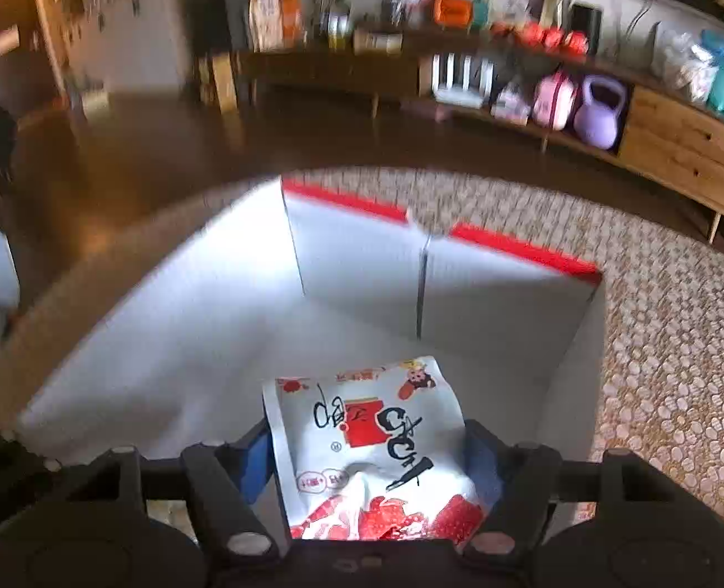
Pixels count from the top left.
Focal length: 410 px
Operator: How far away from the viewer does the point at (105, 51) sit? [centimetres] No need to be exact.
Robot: around 273 cm
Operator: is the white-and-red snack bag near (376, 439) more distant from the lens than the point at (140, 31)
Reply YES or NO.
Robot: NO
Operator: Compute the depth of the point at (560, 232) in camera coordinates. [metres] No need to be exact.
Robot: around 0.37 m
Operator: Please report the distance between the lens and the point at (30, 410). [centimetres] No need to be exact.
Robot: around 13 cm
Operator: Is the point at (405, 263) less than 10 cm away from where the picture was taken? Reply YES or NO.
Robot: NO
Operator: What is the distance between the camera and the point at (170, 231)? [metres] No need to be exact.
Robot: around 0.41 m
